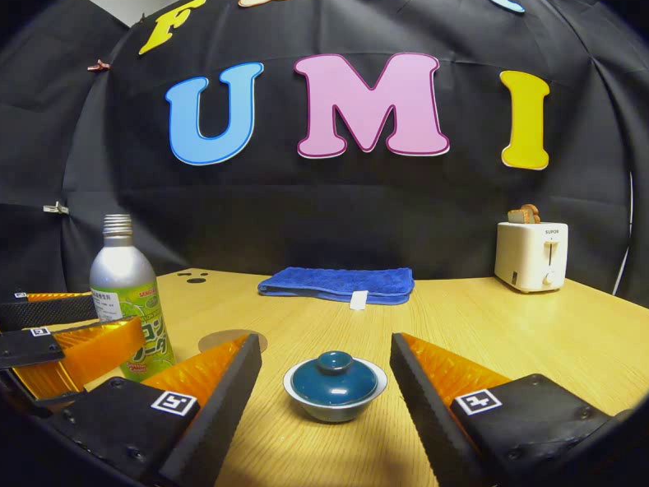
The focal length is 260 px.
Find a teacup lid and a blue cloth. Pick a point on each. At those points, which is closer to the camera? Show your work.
Teacup lid: pixel (333, 381), depth ≈ 15.7 cm
Blue cloth: pixel (329, 285), depth ≈ 60.3 cm
Comparison: 15.7 < 60.3
Answer: teacup lid
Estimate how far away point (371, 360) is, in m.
0.289
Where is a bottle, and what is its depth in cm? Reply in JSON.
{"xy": [124, 290], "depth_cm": 15.0}
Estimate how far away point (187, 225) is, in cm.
75.2
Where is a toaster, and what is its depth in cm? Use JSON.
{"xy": [530, 243], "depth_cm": 43.6}
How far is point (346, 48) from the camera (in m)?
0.549
